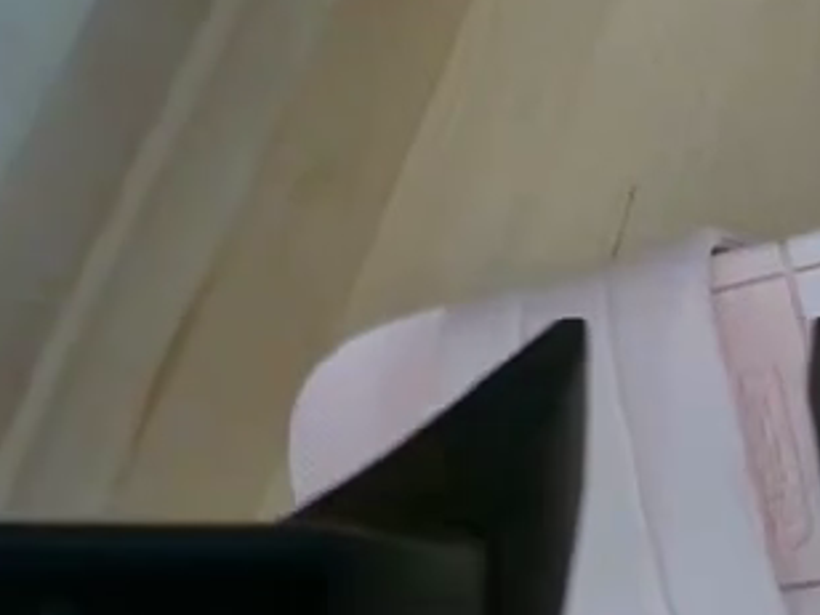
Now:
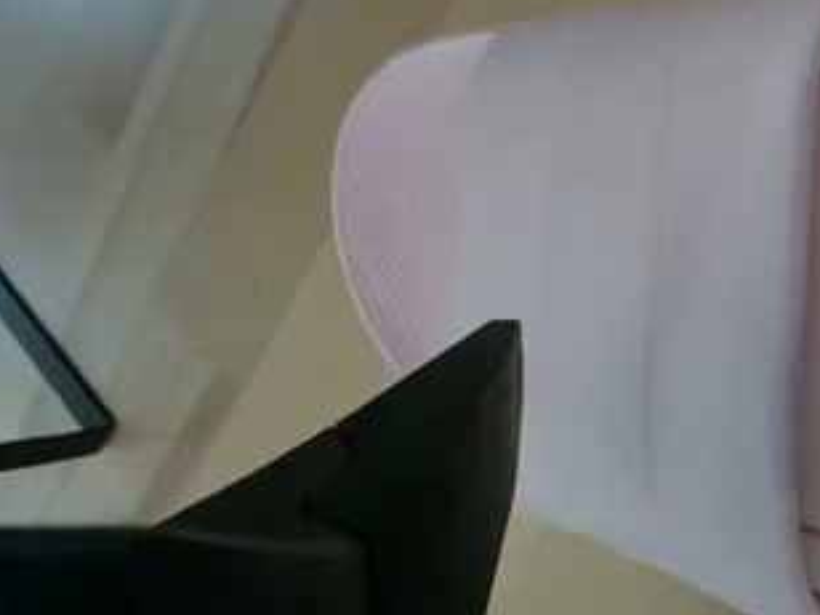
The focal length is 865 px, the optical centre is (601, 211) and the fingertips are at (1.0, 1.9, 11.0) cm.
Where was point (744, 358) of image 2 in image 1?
[716, 479]
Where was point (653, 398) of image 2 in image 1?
[659, 529]
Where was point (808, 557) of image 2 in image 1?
[788, 606]
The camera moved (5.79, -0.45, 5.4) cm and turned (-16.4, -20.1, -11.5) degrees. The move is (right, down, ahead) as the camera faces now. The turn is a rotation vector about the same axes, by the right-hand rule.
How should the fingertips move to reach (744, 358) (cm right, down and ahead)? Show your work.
Same point in image 1: (716, 479)
Lens distortion: small
With the camera's turn undone = (716, 479) rotated by (16.4, 20.1, 11.5) degrees = (1002, 286)
Shift in x = 1002 - 744 = 258 px
Pixels from centre = 1002 - 601 = 401 px
Depth = (focal length * move right - pixels from centre * move ahead) / shift = (865 * 5.79 - 401 * 5.4) / 258 = (5008.35 - 2165.4) / 258 = 2842.95 / 258 = 11.0 cm
Right of the camera = (x - centre x) * depth / focal length = (744 - 601) * 11.0 / 865 = 1.8 cm
Down from the camera = (y - centre y) * depth / focal length = (358 - 211) * 11.0 / 865 = 1.9 cm
Offset = (right, down, depth) - fingertips = (1.8, 1.9, 11.0) - (1.0, 1.9, 11.0) = (0.8, 0.0, 0.0) cm
If I closed now, would that point be between the fingertips? yes
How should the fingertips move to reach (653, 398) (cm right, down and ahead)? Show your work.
Same point in image 1: (659, 529)
Lens distortion: small
With the camera's turn undone = (659, 529) rotated by (16.4, 20.1, 11.5) degrees = (927, 317)
Shift in x = 927 - 653 = 274 px
Pixels from centre = 927 - 601 = 326 px
Depth = (focal length * move right - pixels from centre * move ahead) / shift = (865 * 5.79 - 326 * 5.4) / 274 = (5008.35 - 1760.4) / 274 = 3247.95 / 274 = 11.9 cm
Right of the camera = (x - centre x) * depth / focal length = (653 - 601) * 11.9 / 865 = 0.7 cm
Down from the camera = (y - centre y) * depth / focal length = (398 - 211) * 11.9 / 865 = 2.6 cm
Offset = (right, down, depth) - fingertips = (0.7, 2.6, 11.9) - (1.0, 1.9, 11.0) = (-0.3, 0.7, 0.9) cm
If I closed now, would that point be between the fingertips? maybe
